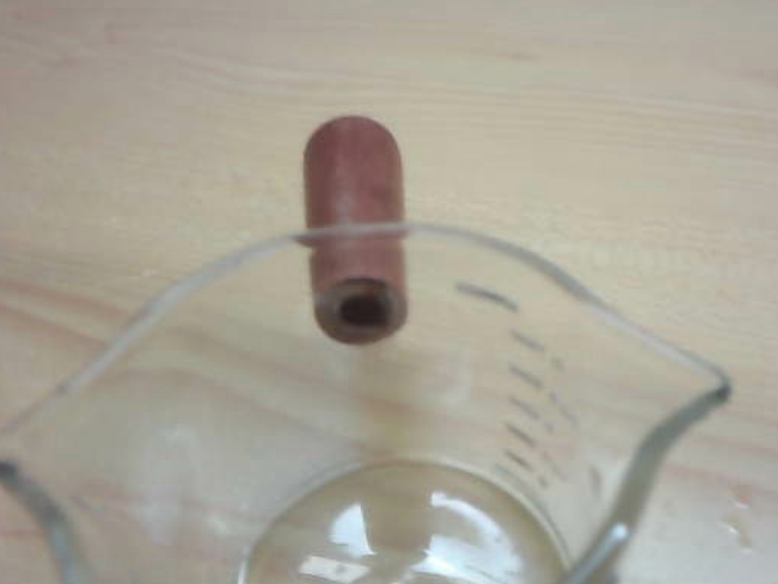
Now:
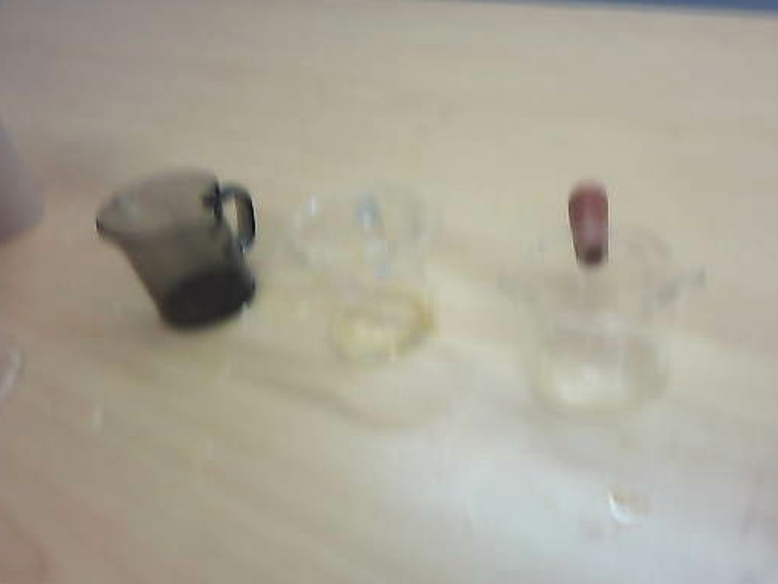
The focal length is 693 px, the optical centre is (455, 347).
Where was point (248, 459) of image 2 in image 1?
out of view
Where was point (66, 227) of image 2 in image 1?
out of view
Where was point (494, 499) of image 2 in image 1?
out of view
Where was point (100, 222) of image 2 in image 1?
out of view
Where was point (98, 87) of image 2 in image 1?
out of view
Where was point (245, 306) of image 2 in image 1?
out of view
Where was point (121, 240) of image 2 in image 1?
out of view
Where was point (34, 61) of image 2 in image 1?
out of view
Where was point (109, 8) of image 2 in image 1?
out of view
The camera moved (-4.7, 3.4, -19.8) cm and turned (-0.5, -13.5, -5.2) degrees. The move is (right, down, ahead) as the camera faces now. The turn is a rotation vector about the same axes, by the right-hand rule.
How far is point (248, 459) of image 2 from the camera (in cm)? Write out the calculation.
In image 1: out of view, so can't triangulate
Depth ≈ 29.5 cm
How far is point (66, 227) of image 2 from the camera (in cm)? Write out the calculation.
In image 1: out of view, so can't triangulate
Depth ≈ 45.0 cm
